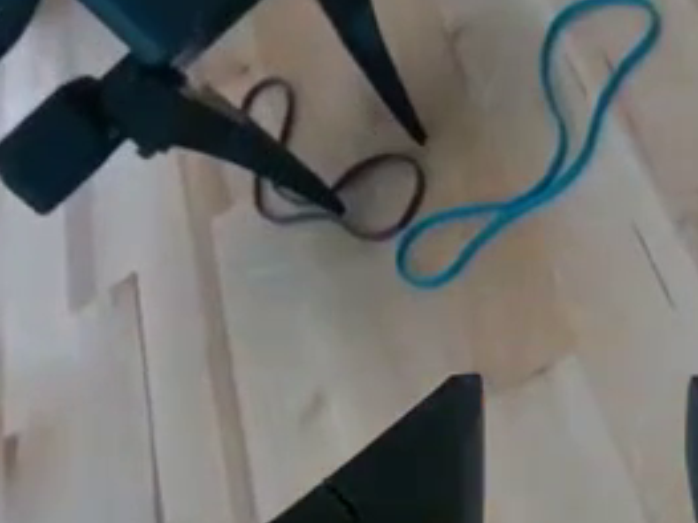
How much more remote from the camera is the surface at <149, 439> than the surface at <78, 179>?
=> 54mm
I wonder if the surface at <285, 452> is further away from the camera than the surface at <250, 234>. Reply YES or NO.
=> NO
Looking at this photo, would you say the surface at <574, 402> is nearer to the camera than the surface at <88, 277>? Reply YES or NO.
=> YES
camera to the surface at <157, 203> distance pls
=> 426mm
